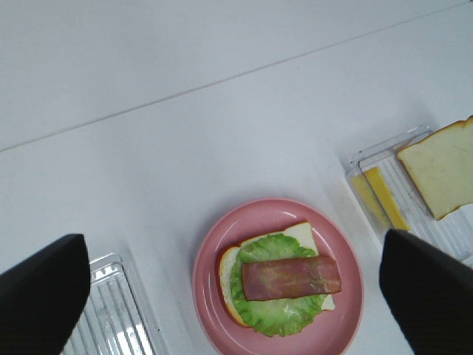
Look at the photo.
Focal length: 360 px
Estimate the camera's range to the lettuce at (284, 317). (in inches)
17.0

My fingers need to get to the pink plate at (327, 336). Left or right, up or down, forward or back, by how much each, in inches? Use signs: + is right and up and forward.
[4.6, -11.3, 9.4]

how much to nudge the hand left or right for the bacon at (301, 276)
(in inches) Positive means right.
3.3

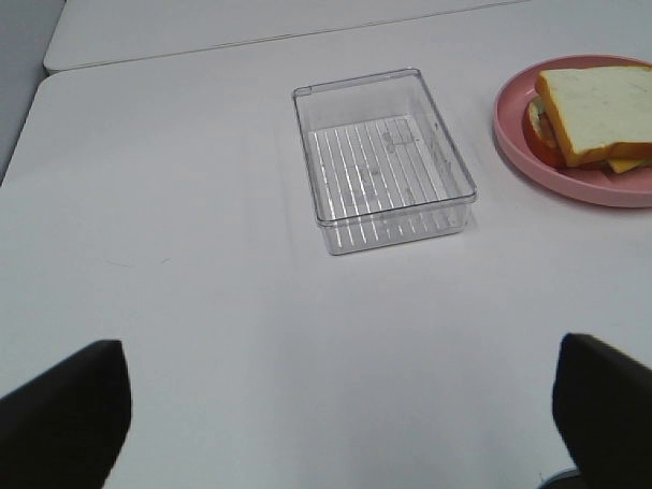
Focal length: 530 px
Estimate the camera's range to the pink plate at (642, 187). (in inches)
18.7

how much to nudge the hand left or right for the pink plate at (642, 187)
(in inches) Positive means right.
10.7

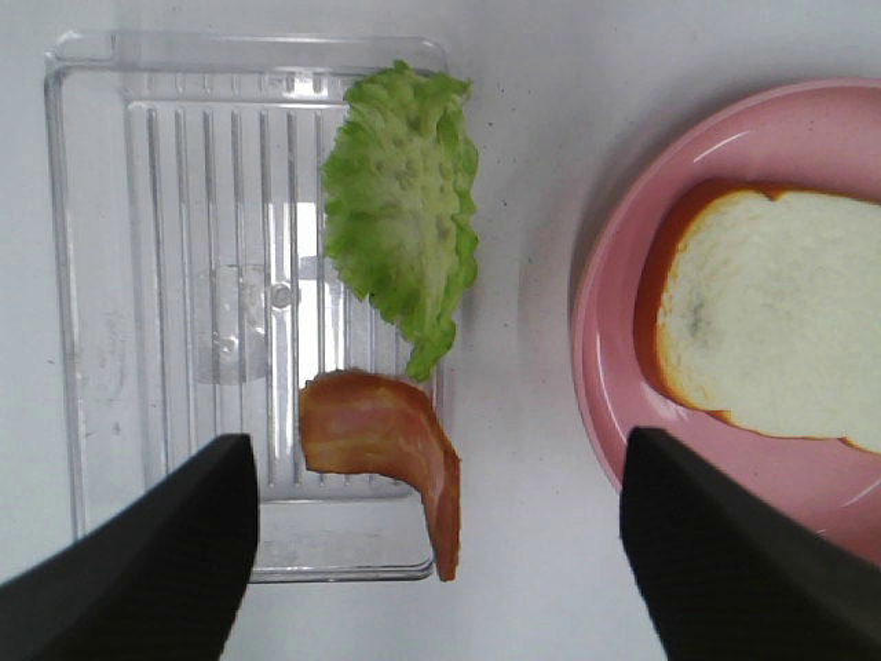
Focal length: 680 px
Estimate the camera's range to the pink plate at (808, 134). (in inches)
11.1

how much to nudge the hand left or right for the bacon at (365, 423)
(in inches) Use signs: + is right.
-1.1

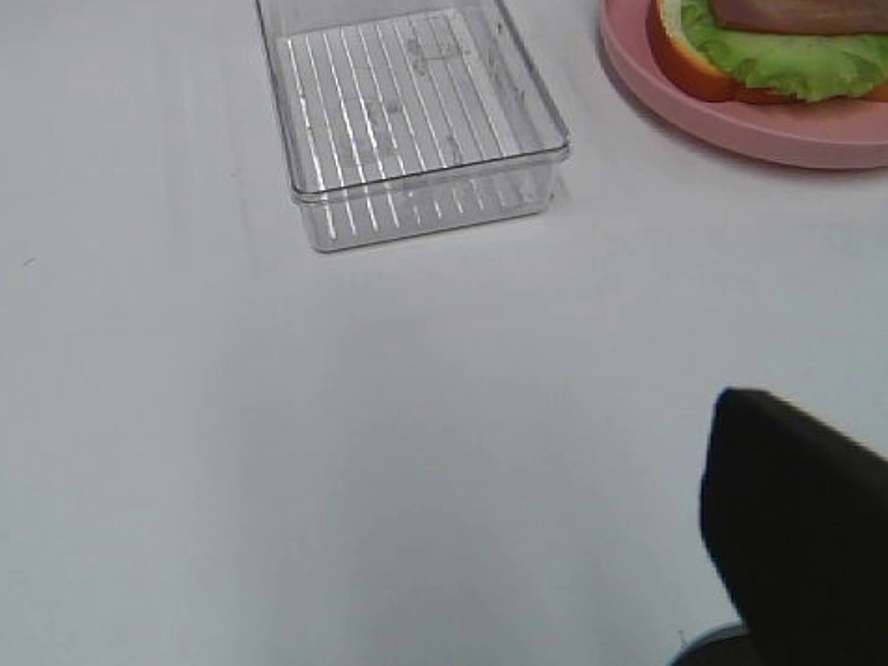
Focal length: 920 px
Estimate the camera's range to the lettuce at (812, 69). (in inches)
18.8

how much to nudge the hand left or right for the sandwich at (717, 62)
(in inches) Use signs: + is right.
8.2

